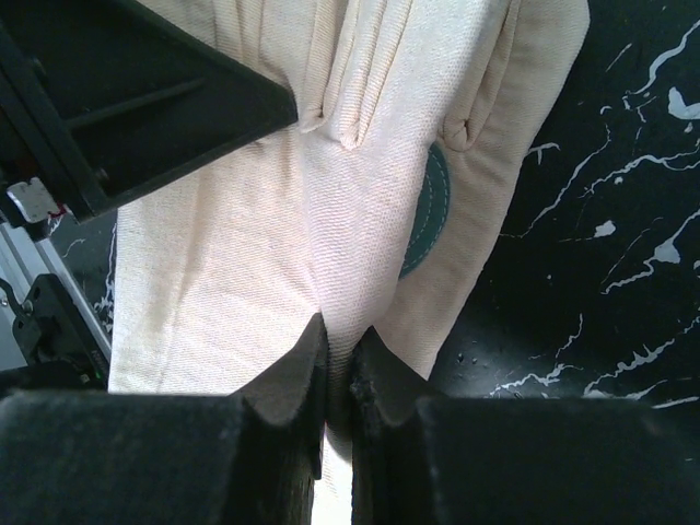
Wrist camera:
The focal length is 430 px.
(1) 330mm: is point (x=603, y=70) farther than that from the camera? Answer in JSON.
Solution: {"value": false}
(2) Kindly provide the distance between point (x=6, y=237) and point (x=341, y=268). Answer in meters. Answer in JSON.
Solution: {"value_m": 0.387}
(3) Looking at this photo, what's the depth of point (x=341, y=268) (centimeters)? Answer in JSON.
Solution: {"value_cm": 12.5}
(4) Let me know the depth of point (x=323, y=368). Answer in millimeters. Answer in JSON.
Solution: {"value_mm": 96}
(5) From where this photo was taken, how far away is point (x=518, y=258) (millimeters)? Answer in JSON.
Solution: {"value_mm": 173}
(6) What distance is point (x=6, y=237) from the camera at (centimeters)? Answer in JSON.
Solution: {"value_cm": 37.0}
